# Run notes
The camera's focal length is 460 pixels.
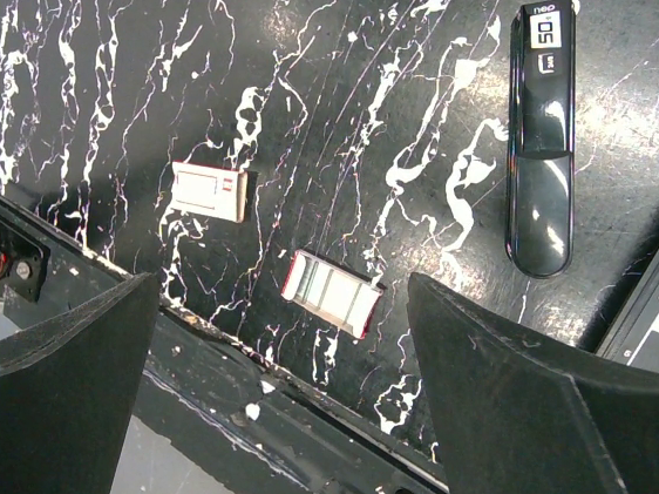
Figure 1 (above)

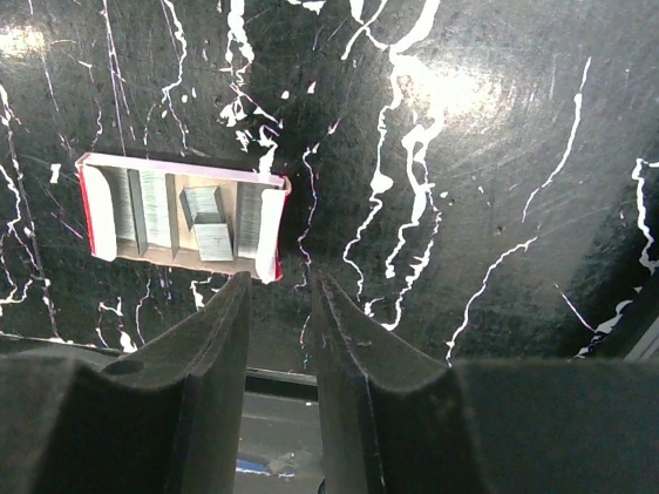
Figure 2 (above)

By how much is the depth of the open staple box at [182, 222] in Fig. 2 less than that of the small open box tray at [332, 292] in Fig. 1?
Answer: 17.4 centimeters
